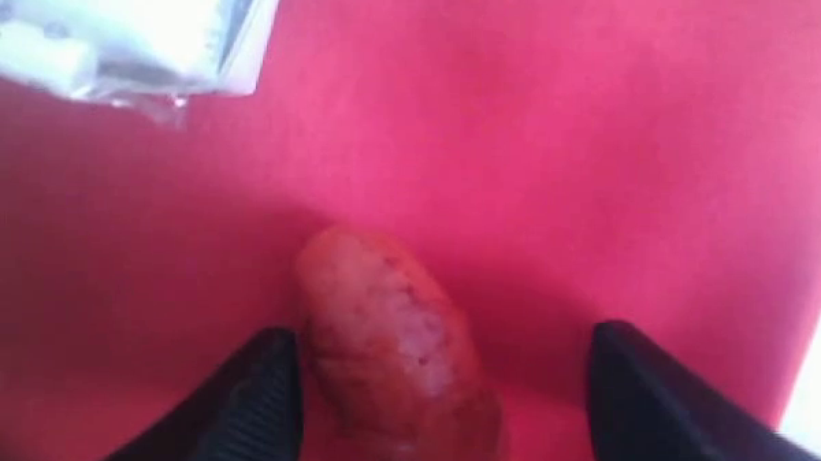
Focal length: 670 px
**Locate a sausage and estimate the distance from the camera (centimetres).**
column 397, row 365, 10.6 cm

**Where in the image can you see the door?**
door not visible

